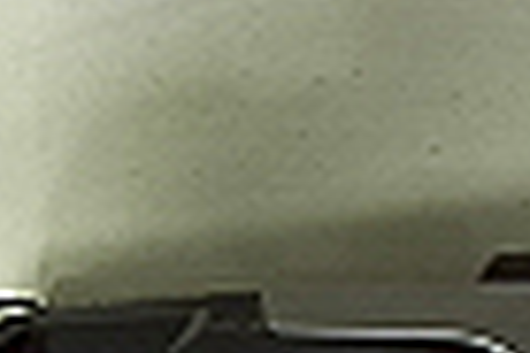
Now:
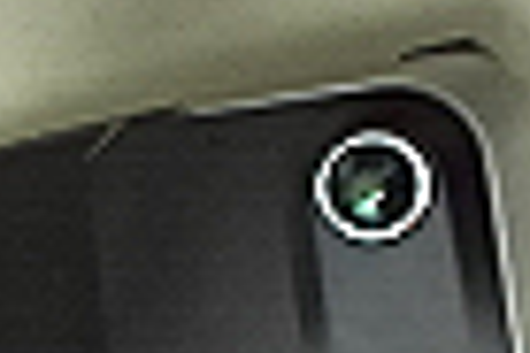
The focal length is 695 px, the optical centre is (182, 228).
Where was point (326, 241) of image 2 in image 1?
out of view
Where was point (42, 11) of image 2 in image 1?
[148, 161]
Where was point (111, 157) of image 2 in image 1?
out of view
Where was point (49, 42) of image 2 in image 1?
[152, 189]
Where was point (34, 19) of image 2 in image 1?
[140, 167]
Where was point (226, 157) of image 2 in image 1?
out of view
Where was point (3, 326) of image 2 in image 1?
out of view
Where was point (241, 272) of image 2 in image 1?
out of view
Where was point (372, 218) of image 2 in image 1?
out of view
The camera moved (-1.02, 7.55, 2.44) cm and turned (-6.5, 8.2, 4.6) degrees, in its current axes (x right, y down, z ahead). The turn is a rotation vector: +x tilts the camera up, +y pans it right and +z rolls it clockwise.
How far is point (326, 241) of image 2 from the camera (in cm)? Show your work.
Match in image 1: out of view, so can't triangulate
Depth by eye ≈ 35.0 cm
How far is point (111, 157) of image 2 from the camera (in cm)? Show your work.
Match in image 1: out of view, so can't triangulate
Depth by eye ≈ 41.1 cm
